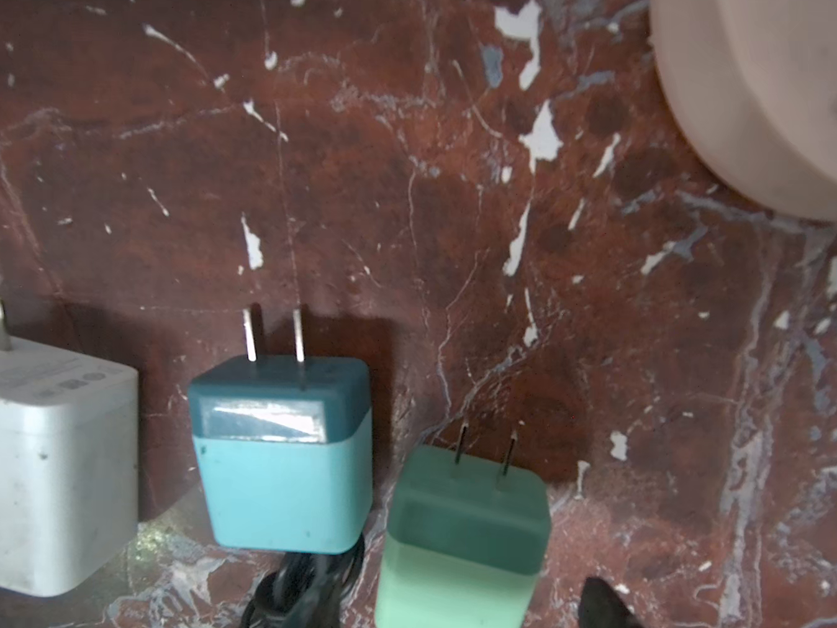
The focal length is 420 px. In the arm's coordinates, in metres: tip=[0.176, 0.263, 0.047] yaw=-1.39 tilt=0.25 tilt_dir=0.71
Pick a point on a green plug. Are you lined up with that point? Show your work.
Green plug: at (467, 520)
Spot straight below the gripper: (456, 557)
Gap right in the picture: about 0.003 m
Gap up in the picture: about 0.010 m
Picture right, in the arm's axes = (cos(yaw), sin(yaw)) = (cos(-1.39), sin(-1.39)) = (0.180, -0.984)
Picture up, in the arm's axes = (-sin(yaw), cos(yaw)) = (0.984, 0.180)
Move = gap right * picture right + gap up * picture up = 0.003 * (0.180, -0.984) + 0.010 * (0.984, 0.180) = (0.010, -0.001) m
Goal = tip + move = (0.176, 0.263) + (0.010, -0.001) = (0.186, 0.262) m
Length of the move = sqrt(0.010^2 + (-0.001)^2) = 0.010 m
Lined up (within 0.02 m)? 0.010 < 0.02, so yes
